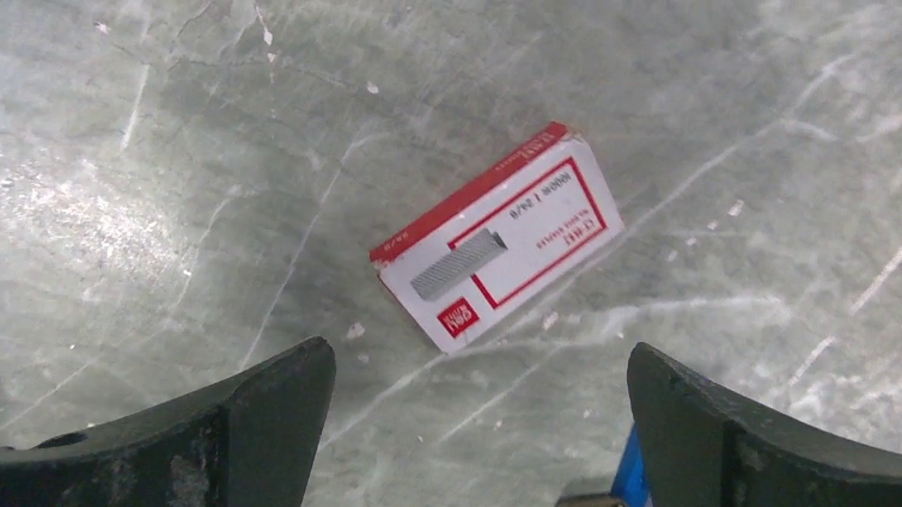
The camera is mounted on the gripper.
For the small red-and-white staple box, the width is 3.9 centimeters.
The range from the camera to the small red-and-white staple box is 14.8 centimeters.
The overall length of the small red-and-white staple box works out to 6.8 centimeters.
